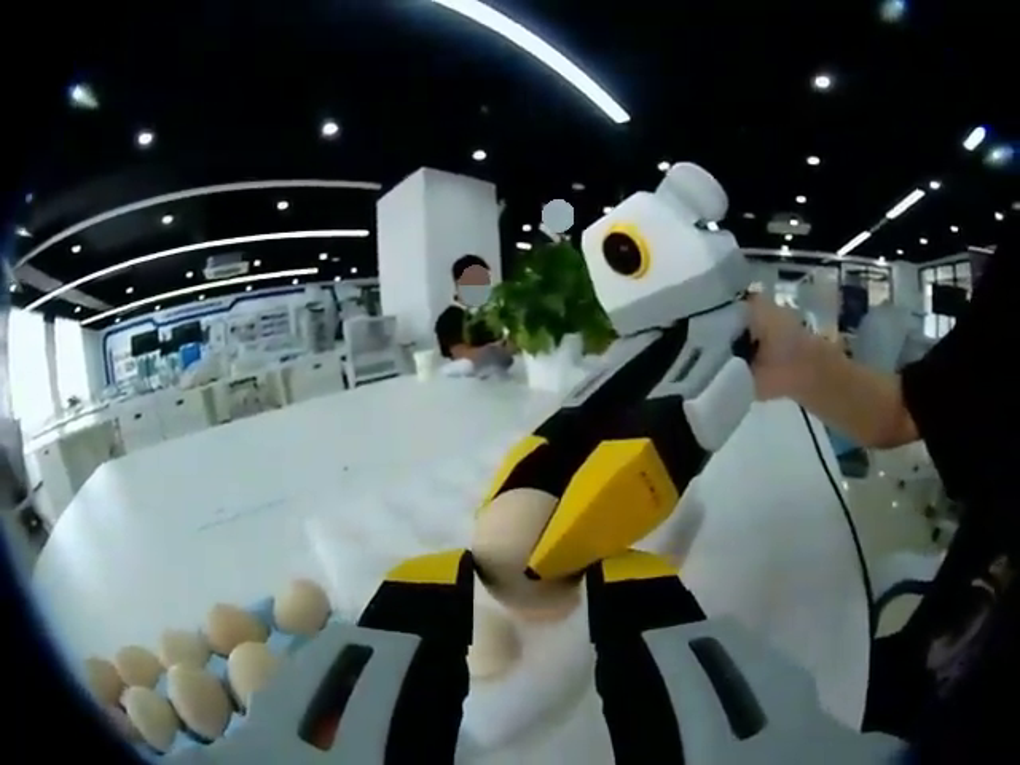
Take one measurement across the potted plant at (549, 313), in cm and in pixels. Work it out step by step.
Real size ≈ 27.3 cm
Endpoints: (512, 270), (586, 355)
Size in the image = sqrt((586 - 512)^2 + (355 - 270)^2) = 113 px
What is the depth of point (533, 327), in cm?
70.0
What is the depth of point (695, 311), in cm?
14.1
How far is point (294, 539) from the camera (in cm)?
26.4
